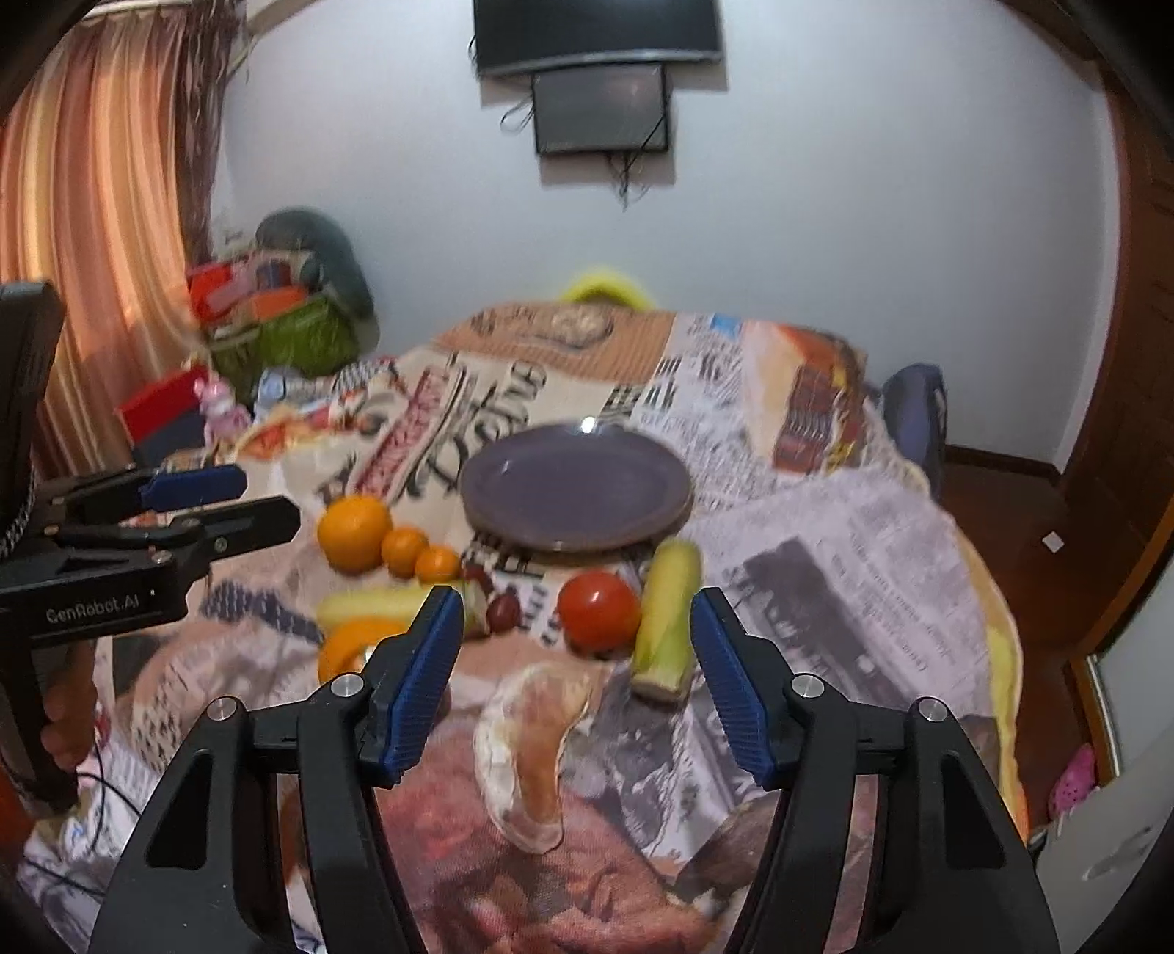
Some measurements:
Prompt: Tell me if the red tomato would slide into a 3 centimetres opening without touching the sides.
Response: No.

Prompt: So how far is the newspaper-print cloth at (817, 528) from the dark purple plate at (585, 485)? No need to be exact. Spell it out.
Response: Twenty centimetres.

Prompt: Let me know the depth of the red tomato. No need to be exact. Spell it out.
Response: Twenty-four centimetres.

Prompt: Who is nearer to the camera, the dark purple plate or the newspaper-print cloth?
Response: The newspaper-print cloth.

